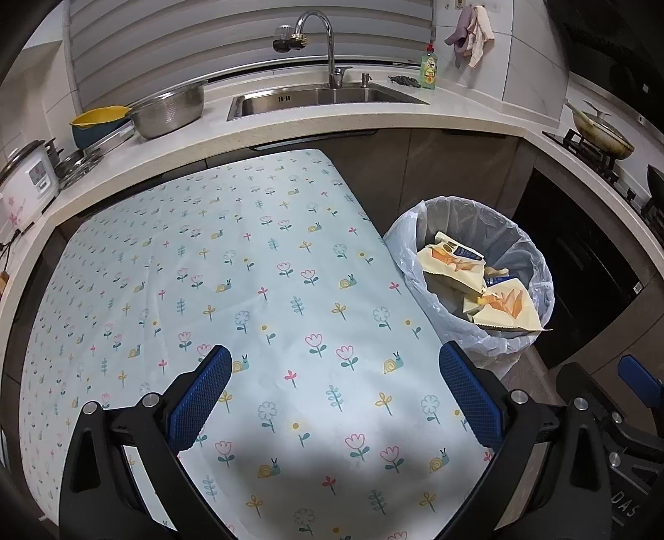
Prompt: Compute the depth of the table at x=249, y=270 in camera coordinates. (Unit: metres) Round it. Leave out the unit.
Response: 0.28

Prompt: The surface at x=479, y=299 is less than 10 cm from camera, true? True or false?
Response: False.

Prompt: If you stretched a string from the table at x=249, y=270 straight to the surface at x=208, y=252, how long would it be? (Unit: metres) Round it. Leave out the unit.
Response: 0.07

